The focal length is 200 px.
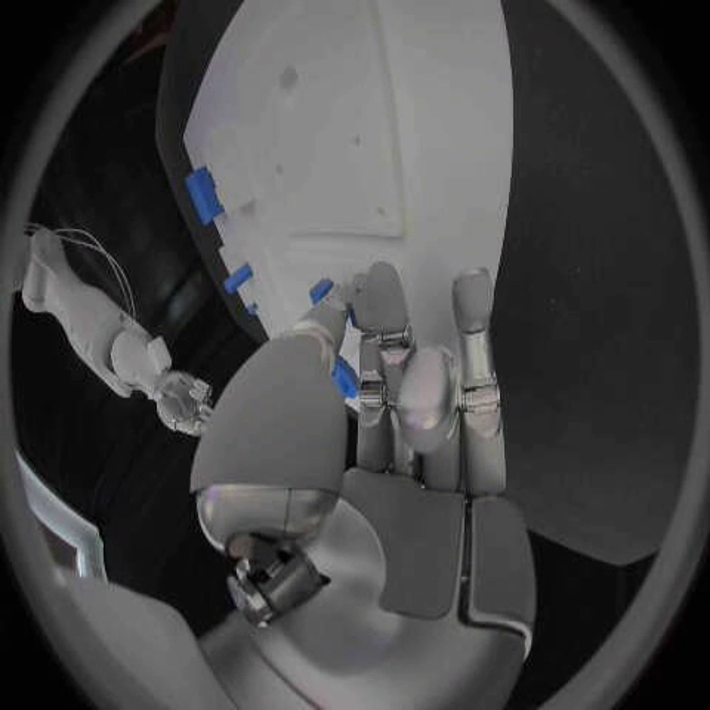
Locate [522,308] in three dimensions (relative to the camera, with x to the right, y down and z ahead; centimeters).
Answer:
(8.7, -1.9, 8.3)

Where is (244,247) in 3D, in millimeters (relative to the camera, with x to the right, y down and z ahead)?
(-142, -108, 215)

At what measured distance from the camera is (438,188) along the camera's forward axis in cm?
7.6

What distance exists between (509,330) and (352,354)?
0.468 ft

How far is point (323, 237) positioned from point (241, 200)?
0.101 metres

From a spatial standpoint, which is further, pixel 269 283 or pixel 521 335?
pixel 269 283

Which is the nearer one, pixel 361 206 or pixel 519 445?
pixel 361 206

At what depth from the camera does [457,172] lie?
2.62 inches

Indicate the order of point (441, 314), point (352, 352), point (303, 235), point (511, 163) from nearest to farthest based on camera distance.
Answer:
point (511, 163)
point (441, 314)
point (303, 235)
point (352, 352)

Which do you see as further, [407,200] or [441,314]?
[441,314]

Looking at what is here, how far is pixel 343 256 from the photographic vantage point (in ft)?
0.442

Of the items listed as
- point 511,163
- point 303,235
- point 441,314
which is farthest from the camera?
point 303,235

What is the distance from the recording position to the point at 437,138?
0.205 feet

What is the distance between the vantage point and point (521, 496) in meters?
0.169

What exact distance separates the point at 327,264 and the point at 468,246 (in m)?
0.102

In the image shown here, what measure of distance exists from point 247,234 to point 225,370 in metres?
1.000

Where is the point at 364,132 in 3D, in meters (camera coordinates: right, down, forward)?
(0.003, -0.083, 0.072)

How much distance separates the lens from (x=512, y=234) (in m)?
0.068

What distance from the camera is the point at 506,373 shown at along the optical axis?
0.111 metres

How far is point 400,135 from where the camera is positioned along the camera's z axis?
0.070m

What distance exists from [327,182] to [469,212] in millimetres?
78

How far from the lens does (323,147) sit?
8.7 centimetres

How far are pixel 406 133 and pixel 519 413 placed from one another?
16.2 cm
